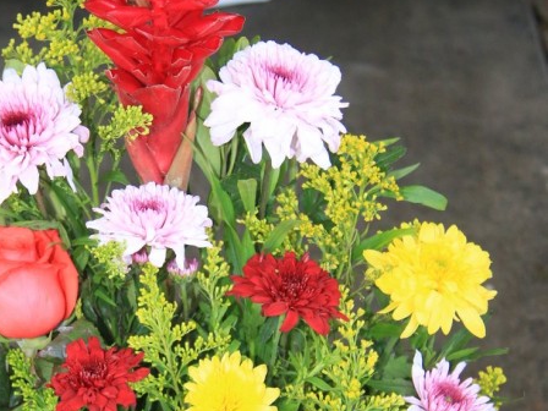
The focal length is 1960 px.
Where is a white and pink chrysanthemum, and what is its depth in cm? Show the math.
Position in the image: (278, 104)
Opposite edges: (207, 81), (344, 126)
Apparent size = sqrt((344 - 207)^2 + (126 - 81)^2) = 144 px
True size ≈ 7.1 cm
Distance from the camera = focal length * true size / apparent size = 1960 * 7.1 / 144 = 96.6 cm
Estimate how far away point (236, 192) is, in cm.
104.9
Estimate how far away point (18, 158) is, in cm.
96.5
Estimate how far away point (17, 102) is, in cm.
97.6
